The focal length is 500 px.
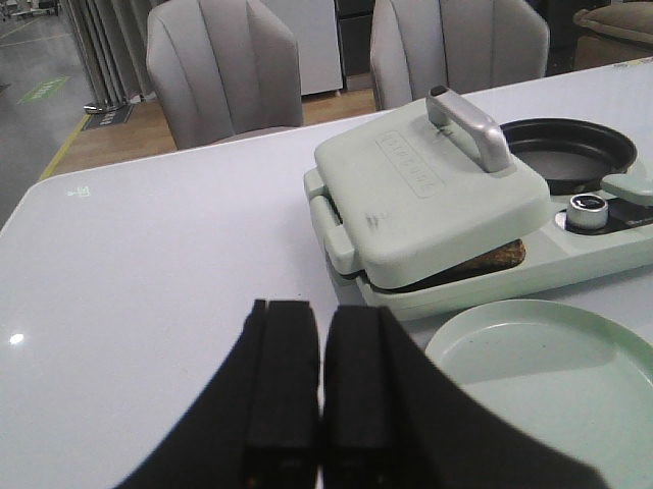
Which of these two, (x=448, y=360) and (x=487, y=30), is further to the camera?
(x=487, y=30)

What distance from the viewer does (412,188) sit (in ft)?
1.493

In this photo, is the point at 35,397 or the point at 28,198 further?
the point at 28,198

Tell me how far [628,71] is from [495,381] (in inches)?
32.42

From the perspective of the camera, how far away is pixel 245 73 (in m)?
1.678

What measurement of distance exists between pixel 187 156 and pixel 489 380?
2.163 feet

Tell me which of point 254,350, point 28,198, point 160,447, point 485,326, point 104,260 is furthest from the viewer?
point 28,198

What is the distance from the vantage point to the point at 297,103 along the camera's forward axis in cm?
170.8

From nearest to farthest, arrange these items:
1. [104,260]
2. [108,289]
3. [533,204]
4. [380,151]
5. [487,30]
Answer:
[533,204] < [380,151] < [108,289] < [104,260] < [487,30]

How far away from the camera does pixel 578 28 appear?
1.750 meters

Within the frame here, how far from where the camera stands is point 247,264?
583mm

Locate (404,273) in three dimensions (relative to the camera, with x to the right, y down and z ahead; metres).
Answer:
(0.062, 0.042, 0.401)

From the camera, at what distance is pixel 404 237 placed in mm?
408

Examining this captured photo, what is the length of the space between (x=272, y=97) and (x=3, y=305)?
126.1 centimetres

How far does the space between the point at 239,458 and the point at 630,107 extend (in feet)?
3.057

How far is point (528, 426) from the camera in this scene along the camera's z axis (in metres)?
0.361

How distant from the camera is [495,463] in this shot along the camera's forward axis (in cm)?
6.3

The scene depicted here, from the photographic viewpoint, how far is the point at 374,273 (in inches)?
16.02

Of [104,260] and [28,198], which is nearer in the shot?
[104,260]

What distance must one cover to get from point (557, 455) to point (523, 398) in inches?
13.87

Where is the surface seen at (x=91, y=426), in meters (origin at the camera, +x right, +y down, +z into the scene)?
(-0.194, 0.168, 0.414)

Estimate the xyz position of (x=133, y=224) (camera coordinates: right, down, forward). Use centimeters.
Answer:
(-26.9, 0.4, 69.7)

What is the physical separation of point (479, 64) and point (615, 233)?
41.16 inches
